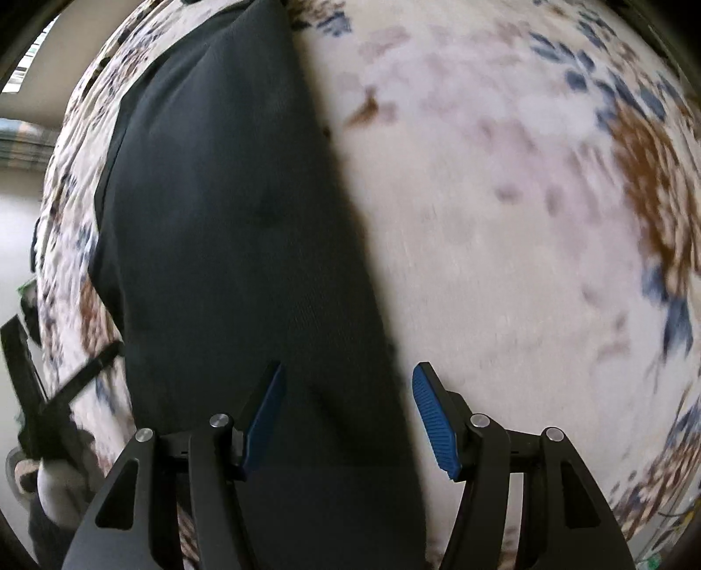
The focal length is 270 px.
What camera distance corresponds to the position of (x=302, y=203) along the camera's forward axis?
0.136 m

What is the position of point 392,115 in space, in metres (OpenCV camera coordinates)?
(0.026, -0.109, 0.134)

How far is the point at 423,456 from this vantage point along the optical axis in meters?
0.122

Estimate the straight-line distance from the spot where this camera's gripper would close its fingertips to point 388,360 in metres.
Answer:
0.019

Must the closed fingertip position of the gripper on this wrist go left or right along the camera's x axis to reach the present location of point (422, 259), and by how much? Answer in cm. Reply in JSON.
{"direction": "right", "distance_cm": 3.5}

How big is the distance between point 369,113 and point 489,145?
0.074 meters

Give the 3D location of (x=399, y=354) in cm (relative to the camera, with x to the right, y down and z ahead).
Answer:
(2.5, 2.8, 12.9)

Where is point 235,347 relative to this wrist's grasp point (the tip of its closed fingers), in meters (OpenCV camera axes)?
(-0.062, -0.009, 0.005)

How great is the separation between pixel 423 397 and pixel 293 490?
0.092 meters

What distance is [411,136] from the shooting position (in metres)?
0.131

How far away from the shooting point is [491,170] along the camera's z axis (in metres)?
0.120

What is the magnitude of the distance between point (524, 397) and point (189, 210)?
224mm

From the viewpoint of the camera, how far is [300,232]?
0.135 meters

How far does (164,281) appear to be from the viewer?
14.6cm

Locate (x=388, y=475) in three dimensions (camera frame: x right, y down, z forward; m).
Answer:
(0.021, 0.094, 0.119)

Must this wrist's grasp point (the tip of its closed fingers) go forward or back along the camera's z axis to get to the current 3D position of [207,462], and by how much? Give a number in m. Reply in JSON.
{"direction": "back", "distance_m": 0.076}

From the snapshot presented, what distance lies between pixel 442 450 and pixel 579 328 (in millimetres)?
103

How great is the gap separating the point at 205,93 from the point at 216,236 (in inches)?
5.47

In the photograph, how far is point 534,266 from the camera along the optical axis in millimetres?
112

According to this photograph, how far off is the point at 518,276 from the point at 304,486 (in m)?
0.156

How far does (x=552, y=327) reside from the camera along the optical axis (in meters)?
0.109

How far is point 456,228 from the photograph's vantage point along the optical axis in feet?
0.407
